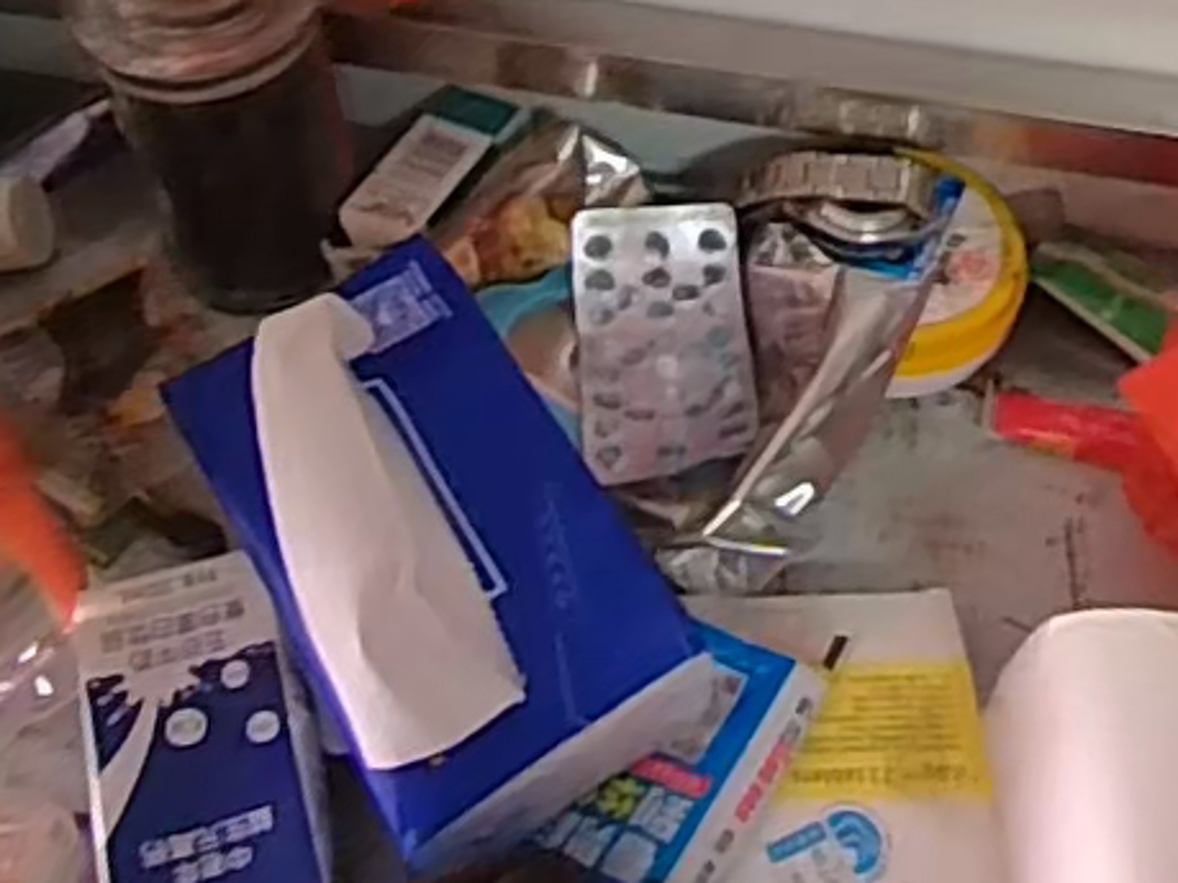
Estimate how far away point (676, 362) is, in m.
0.481
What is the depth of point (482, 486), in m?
0.349
